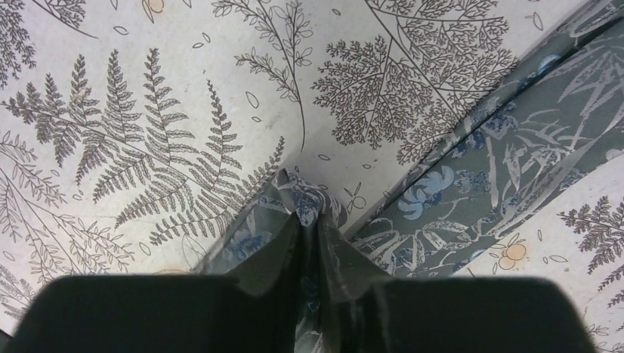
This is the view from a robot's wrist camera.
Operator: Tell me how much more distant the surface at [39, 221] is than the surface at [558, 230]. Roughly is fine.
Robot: 1 inch.
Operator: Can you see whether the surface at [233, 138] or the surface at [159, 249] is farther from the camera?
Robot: The surface at [159, 249].
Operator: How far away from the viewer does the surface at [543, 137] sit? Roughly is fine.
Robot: 6 inches.
